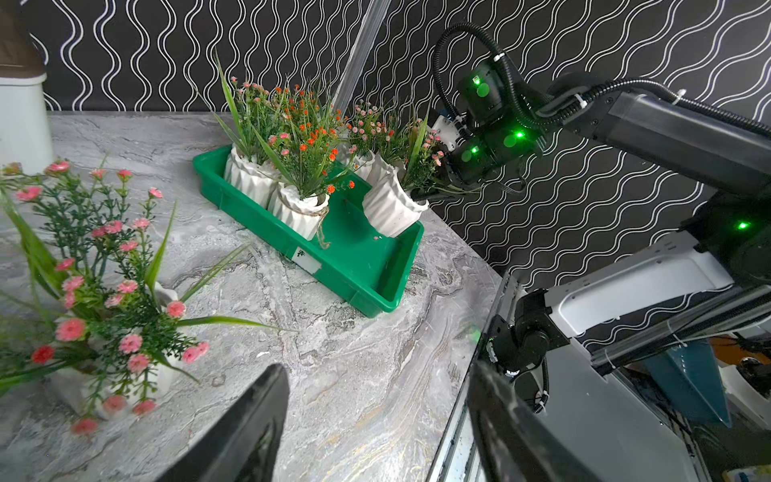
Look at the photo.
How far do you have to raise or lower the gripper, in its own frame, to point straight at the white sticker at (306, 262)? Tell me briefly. It's 14.8 centimeters down in the gripper's frame.
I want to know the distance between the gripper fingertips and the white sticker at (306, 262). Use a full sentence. The straight-line distance between the gripper tips and the white sticker at (306, 262) is 34.9 centimeters.
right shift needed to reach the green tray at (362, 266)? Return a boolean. False
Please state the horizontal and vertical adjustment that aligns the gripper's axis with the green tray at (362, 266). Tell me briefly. You'd move 3.2 centimeters left and 20.6 centimeters down.
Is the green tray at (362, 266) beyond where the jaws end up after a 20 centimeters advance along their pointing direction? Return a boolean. True
